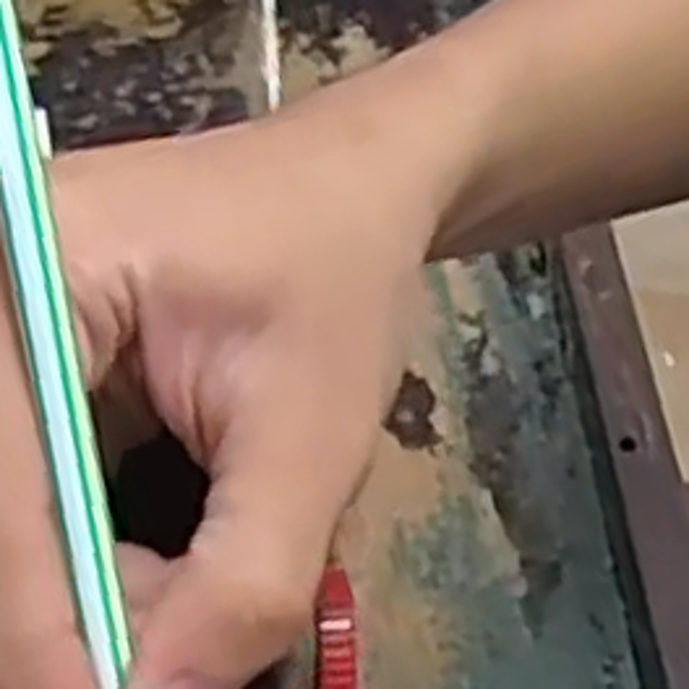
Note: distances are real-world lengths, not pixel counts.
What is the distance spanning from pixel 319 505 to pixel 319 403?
1.9 centimetres

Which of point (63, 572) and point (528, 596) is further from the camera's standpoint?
point (528, 596)

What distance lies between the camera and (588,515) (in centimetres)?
71.2

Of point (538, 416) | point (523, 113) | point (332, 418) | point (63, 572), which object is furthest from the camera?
point (538, 416)

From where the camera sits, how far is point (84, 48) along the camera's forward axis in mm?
409

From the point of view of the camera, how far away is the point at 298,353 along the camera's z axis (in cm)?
26.9

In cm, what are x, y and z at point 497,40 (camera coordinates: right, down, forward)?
(3.2, -6.4, 34.6)

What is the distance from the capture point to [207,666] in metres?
0.247

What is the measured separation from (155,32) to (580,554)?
35.7 centimetres

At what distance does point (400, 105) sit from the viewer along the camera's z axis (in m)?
0.313

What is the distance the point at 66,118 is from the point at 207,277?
142mm

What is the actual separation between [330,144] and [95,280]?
61 mm

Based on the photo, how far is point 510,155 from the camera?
33.7 cm

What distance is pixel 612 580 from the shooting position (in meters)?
0.677

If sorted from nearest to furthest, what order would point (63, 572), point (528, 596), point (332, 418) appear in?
point (63, 572) → point (332, 418) → point (528, 596)

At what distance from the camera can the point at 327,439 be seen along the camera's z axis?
0.264 m

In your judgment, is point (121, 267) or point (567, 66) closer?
point (121, 267)

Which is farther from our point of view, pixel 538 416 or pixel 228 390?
pixel 538 416

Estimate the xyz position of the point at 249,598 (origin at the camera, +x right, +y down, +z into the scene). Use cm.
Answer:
(-1.4, 3.8, 24.9)

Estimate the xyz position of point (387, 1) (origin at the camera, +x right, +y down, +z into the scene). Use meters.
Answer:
(0.026, -0.205, 0.980)

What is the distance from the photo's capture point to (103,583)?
25.1 cm

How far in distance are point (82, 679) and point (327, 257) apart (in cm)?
7.9

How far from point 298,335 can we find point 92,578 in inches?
2.01
